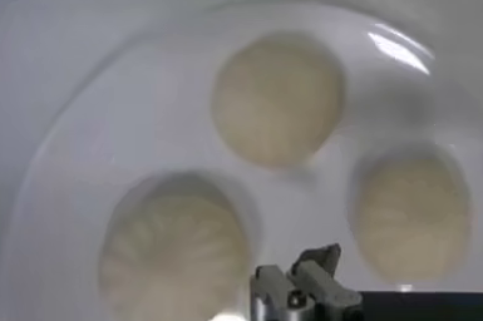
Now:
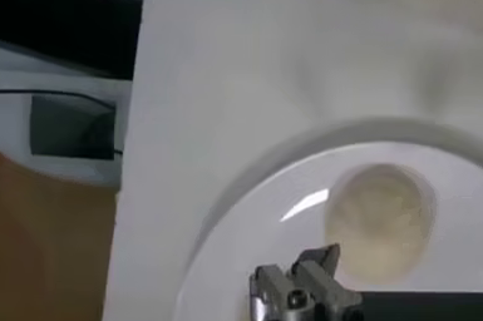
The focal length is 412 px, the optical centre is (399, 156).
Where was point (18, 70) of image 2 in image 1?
out of view
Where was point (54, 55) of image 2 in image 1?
out of view
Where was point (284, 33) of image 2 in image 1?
out of view
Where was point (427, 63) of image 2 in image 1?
out of view
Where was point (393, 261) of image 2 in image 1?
[299, 147]
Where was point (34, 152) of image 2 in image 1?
out of view
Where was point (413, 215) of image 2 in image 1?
[318, 92]
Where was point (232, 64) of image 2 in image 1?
out of view
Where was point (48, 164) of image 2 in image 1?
out of view
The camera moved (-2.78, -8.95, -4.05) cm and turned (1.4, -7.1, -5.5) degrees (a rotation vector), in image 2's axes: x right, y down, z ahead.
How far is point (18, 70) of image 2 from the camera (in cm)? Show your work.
In image 1: out of view, so can't triangulate
Depth ~ 79.9 cm
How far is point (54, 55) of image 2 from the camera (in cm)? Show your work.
In image 1: out of view, so can't triangulate
Depth ~ 71.2 cm
